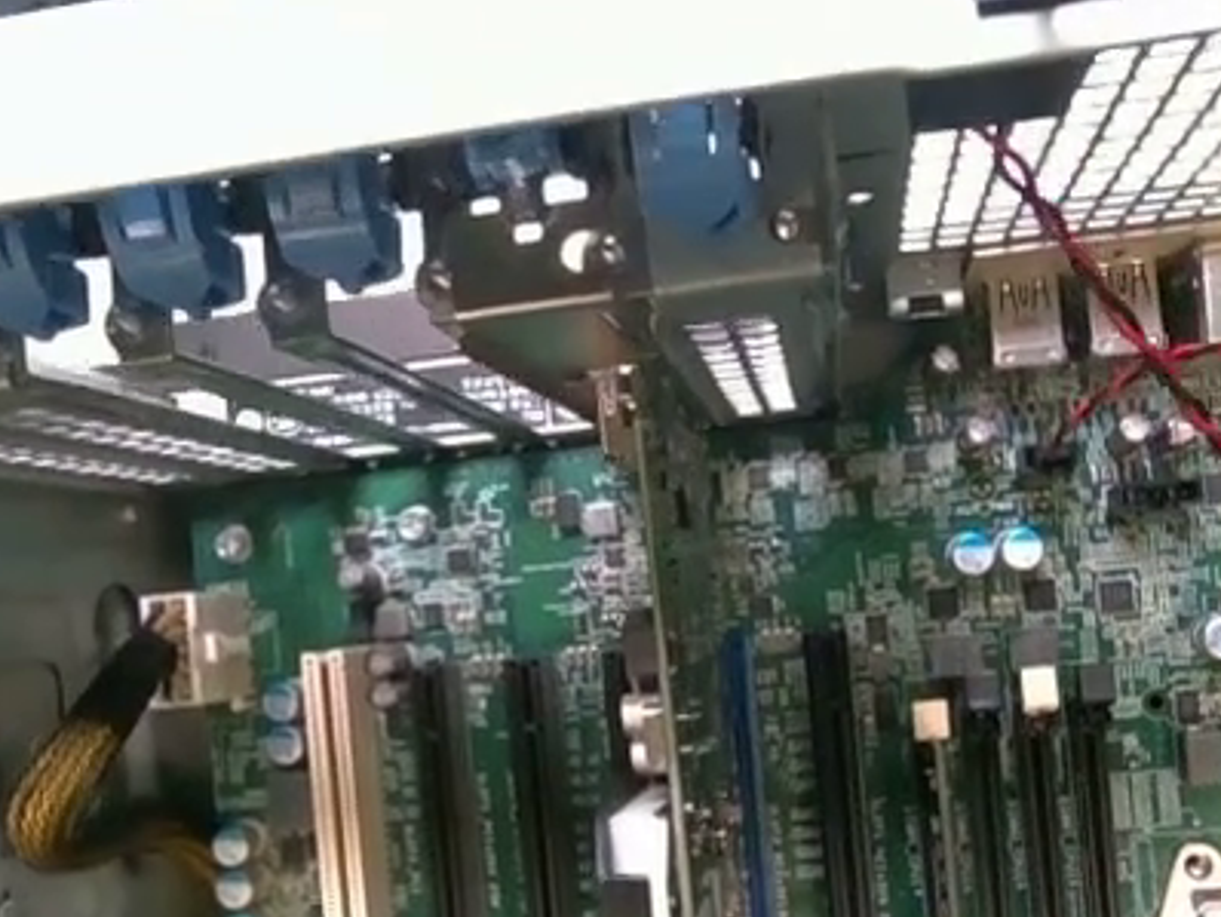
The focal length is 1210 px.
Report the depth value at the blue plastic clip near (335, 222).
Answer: About 132mm
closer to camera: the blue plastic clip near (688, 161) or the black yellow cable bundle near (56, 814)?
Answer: The blue plastic clip
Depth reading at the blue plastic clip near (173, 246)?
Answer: About 135mm
